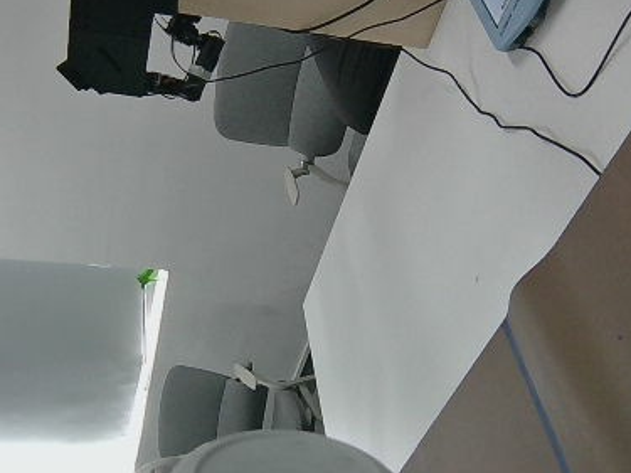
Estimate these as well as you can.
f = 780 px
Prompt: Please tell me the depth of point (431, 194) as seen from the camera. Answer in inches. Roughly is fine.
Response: Roughly 46 in from the viewpoint.

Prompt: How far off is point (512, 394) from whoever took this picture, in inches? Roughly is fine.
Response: Around 29 in.

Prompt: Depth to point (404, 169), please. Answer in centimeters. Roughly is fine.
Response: Roughly 128 cm from the viewpoint.

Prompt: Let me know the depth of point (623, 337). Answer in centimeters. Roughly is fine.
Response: Estimated at 60 cm.

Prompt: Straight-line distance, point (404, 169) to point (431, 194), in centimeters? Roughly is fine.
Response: Approximately 12 cm.

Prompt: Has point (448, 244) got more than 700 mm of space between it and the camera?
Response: Yes

